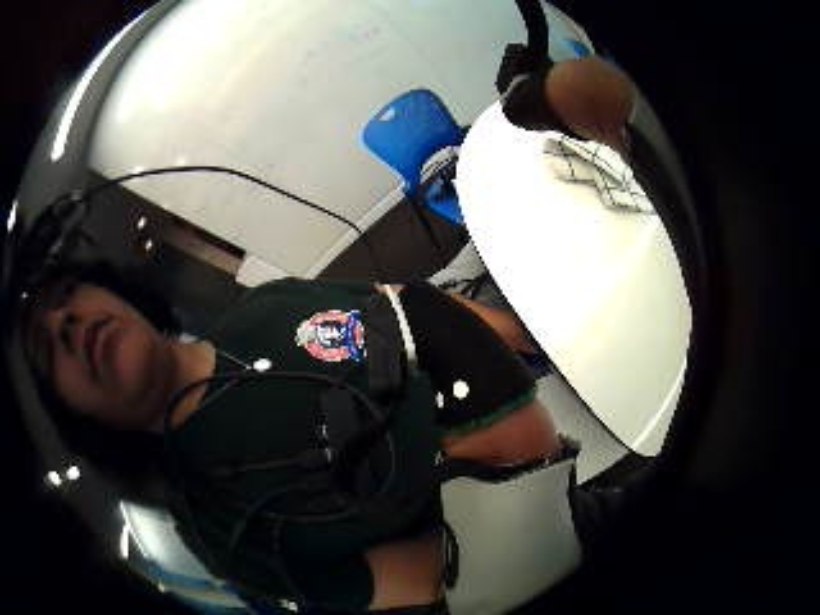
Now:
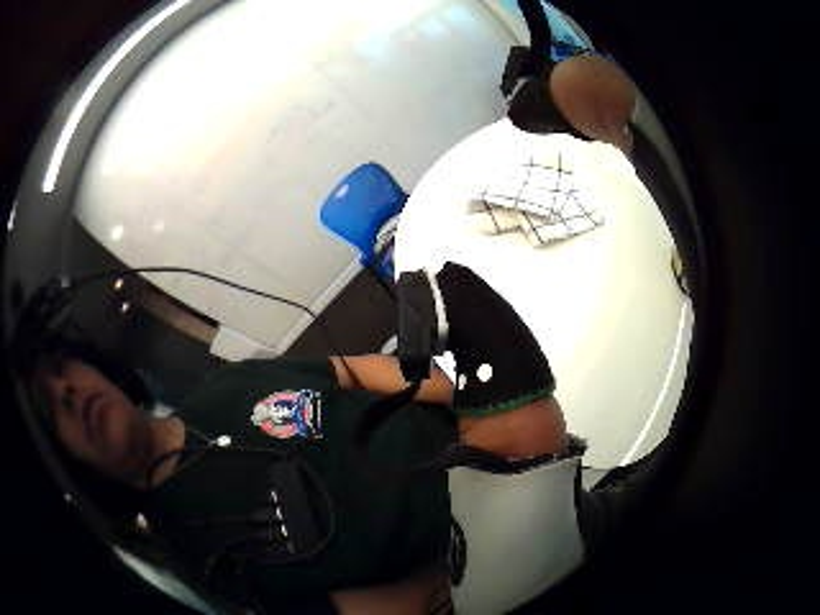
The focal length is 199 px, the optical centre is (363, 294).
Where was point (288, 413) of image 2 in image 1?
[337, 335]
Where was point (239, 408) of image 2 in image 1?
[280, 328]
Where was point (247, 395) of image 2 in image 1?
[288, 315]
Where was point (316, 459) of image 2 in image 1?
[371, 389]
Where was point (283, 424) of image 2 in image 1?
[331, 346]
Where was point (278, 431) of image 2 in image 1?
[326, 354]
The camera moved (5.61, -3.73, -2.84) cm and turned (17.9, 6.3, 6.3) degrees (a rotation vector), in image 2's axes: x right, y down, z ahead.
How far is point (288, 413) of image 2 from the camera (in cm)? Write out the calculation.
In image 1: (337, 335)
Lens distortion: too large to triangulate
Depth ≈ 24.0 cm
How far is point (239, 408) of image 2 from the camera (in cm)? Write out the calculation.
In image 1: (280, 328)
Lens distortion: too large to triangulate
Depth ≈ 24.4 cm
